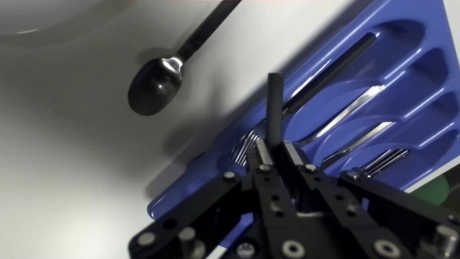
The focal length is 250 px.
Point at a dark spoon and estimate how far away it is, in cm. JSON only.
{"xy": [156, 86], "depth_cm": 22.2}
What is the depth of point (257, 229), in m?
0.085
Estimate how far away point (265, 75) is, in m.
0.259
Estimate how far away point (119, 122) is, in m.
0.254
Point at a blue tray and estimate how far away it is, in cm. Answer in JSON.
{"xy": [433, 25], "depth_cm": 21.3}
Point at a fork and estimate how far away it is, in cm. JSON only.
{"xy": [331, 73], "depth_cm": 25.8}
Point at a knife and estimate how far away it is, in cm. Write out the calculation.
Pixel: (275, 106)
Endpoints: (273, 148), (275, 72)
Span in pixels = sqrt((275 - 273)^2 + (148 - 72)^2) = 76 px
Physical span ≈ 5.0 cm
Distance from the camera = focal length * physical span / span in pixels = 250 * 5.0 / 76 = 16.4 cm
